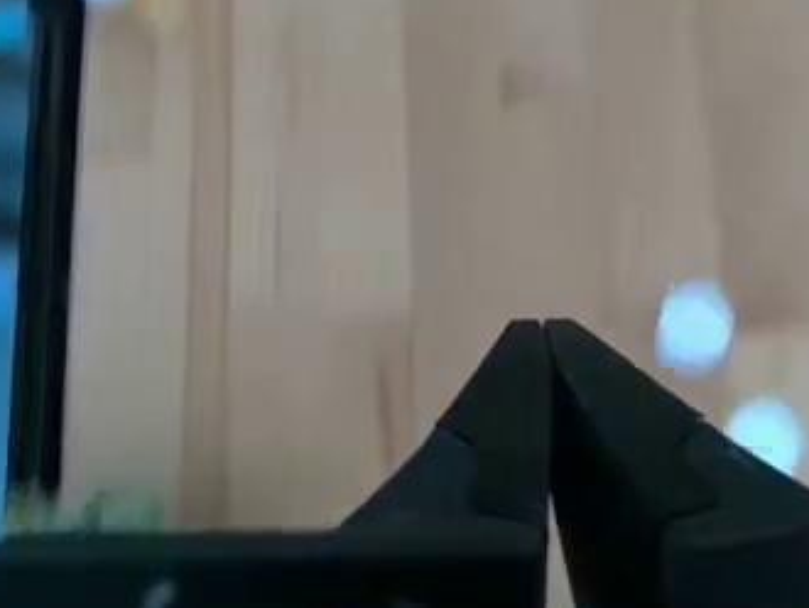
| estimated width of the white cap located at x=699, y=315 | 3.0 cm. |
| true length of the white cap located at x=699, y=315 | 4.3 cm. |
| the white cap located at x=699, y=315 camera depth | 34.0 cm. |
